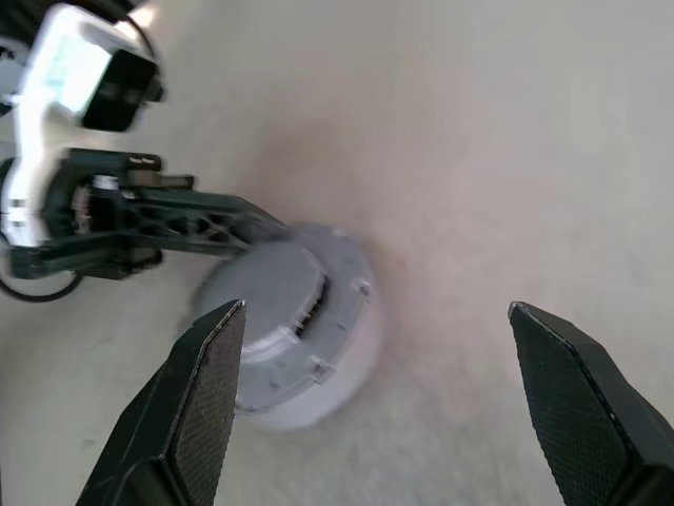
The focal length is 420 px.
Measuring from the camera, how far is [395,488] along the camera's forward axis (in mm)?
143

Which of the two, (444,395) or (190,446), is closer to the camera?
(190,446)

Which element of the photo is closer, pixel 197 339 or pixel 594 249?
pixel 197 339

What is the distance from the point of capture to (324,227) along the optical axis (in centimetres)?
18.6

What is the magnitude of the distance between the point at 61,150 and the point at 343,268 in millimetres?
134

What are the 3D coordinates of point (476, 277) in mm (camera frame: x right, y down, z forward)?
(61, 11, 175)

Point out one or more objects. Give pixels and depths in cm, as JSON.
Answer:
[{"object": "closed housing", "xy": [300, 336], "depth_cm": 14.9}]

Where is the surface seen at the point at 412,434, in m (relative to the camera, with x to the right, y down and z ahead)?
(0.029, 0.066, 0.149)

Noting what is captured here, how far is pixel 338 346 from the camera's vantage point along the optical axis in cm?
14.4

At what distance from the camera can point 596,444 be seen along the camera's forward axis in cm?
6.6

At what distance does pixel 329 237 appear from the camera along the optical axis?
7.05 inches

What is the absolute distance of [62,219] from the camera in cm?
17.6

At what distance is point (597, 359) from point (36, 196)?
0.20 meters

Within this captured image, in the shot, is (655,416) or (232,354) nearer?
(655,416)

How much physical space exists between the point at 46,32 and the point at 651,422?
230 millimetres

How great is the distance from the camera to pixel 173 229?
0.597 ft

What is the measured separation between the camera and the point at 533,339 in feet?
0.29

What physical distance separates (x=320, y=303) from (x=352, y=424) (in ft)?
0.16
